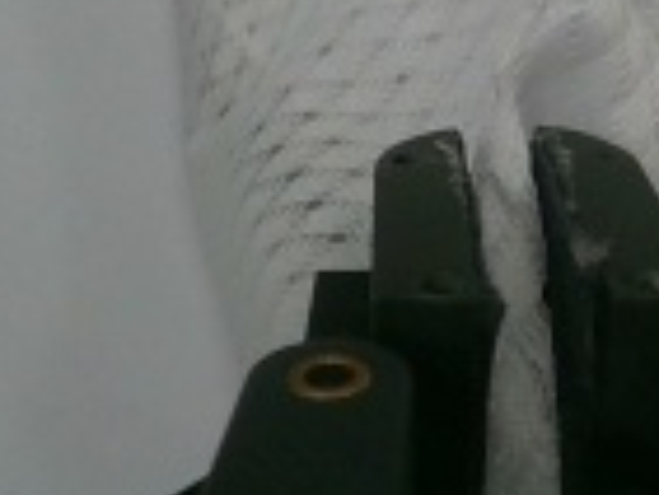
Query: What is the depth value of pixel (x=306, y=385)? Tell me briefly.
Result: Roughly 7.1cm.
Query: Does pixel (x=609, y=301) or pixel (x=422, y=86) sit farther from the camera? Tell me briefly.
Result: Pixel (x=422, y=86).
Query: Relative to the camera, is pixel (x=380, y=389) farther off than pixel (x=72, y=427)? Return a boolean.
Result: False
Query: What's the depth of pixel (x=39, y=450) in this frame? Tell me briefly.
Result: Depth: 18.6cm.
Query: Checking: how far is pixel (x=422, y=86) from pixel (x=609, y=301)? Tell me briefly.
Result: Estimated: 7.7cm.
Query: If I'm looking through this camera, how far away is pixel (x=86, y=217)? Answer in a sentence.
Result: I'd say 20.1cm.
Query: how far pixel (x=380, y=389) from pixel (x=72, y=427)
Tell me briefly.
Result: Close to 12.6cm.
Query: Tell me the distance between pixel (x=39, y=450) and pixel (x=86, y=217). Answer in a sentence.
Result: That's roughly 4.4cm.
